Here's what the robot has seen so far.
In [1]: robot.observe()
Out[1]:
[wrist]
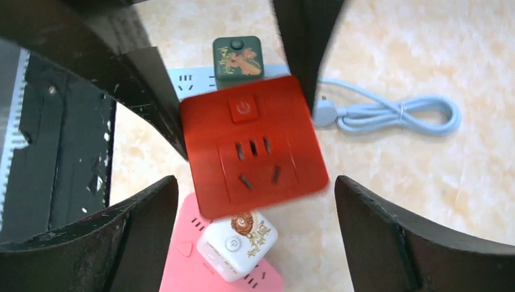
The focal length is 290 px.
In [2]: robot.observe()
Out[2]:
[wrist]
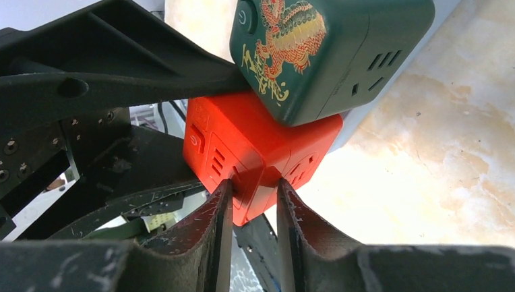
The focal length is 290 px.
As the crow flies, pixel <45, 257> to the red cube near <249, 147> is four inches.
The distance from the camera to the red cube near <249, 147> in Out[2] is five inches.
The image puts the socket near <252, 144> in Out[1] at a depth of five inches.
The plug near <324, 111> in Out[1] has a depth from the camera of fifteen inches.
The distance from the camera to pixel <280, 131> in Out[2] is five inches.
